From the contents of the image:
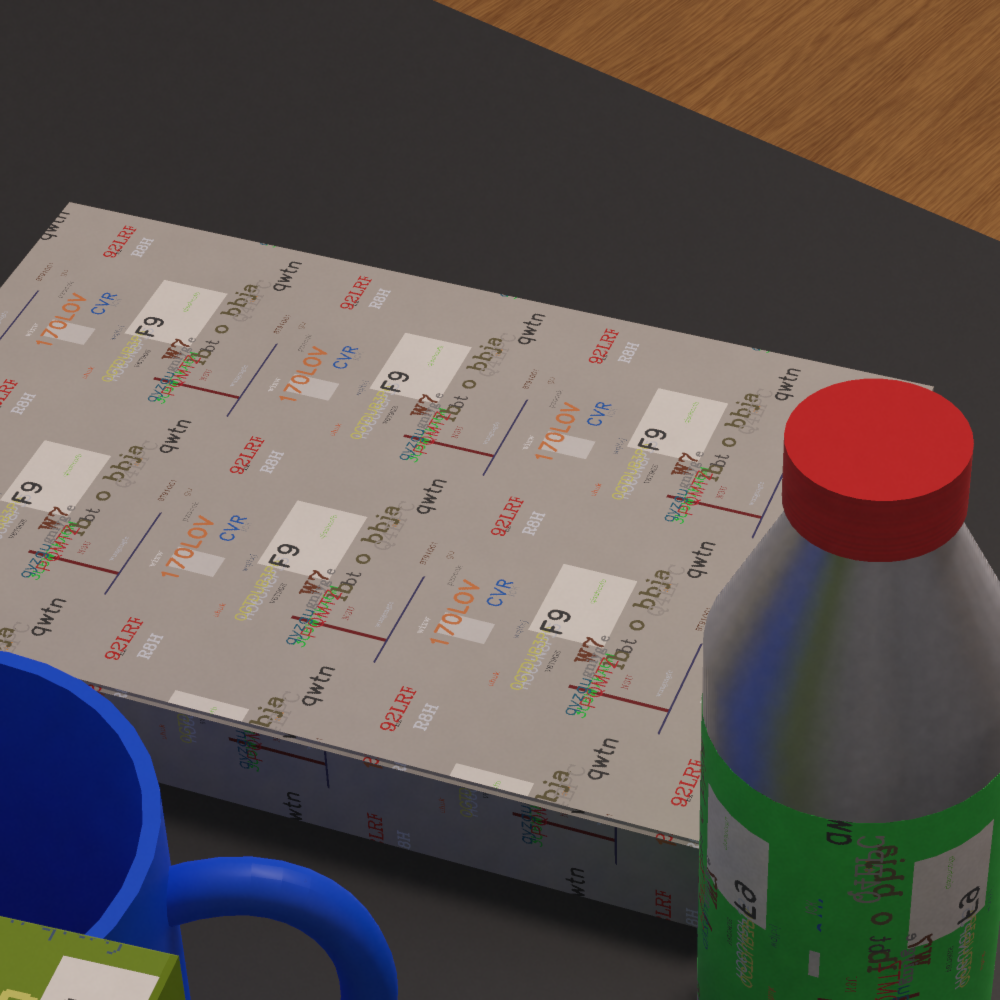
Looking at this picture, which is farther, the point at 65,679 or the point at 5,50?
the point at 5,50

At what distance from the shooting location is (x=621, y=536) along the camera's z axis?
2.216 ft

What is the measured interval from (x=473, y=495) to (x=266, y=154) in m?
0.174

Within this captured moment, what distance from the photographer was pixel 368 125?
0.834m

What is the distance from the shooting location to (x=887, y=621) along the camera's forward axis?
509 mm

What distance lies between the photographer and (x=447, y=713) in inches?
25.11

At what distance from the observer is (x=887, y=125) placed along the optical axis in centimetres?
245.9

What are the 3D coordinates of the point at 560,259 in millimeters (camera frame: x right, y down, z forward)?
(15, -60, 788)

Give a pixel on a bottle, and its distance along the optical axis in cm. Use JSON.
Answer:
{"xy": [855, 721], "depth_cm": 51.4}

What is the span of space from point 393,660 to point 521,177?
203 millimetres

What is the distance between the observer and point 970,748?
1.706 feet

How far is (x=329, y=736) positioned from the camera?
0.634m

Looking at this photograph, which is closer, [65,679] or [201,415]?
[65,679]

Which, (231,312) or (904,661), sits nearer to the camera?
(904,661)

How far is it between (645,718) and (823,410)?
139mm

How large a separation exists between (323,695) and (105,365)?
0.120m

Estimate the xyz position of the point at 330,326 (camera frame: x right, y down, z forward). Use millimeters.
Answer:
(-39, -40, 732)

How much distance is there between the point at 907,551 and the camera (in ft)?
1.647
